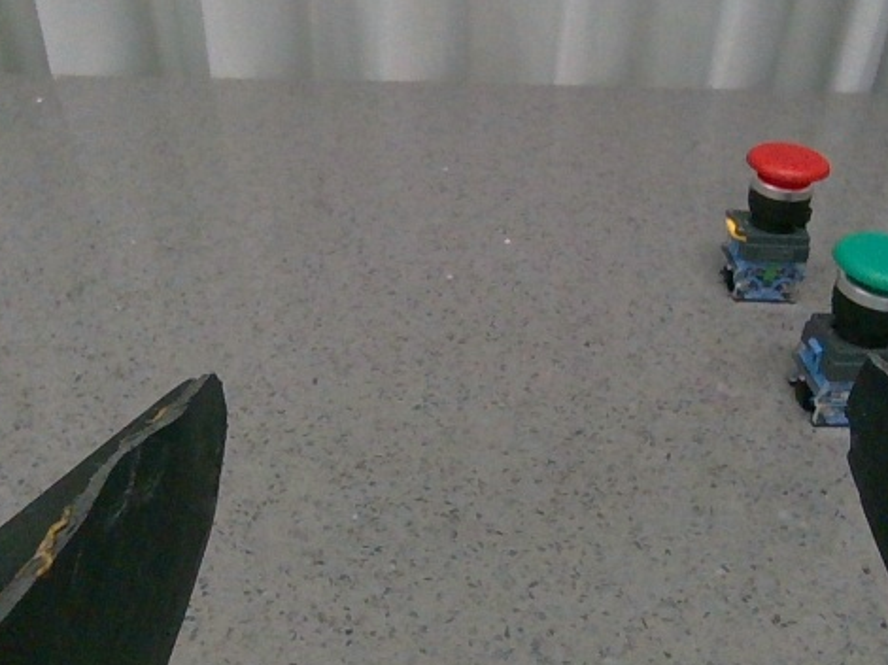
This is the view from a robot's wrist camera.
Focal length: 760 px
Projected onto the approach axis, the distance from the fingertips to the green-capped push-button comes to 16.2 cm.
The image puts the red button at a depth of 35.3 cm.
The arm's lateral step to align the jaws with the green-capped push-button is 15.2 cm right.
Measured against the claw, the red button lies right.
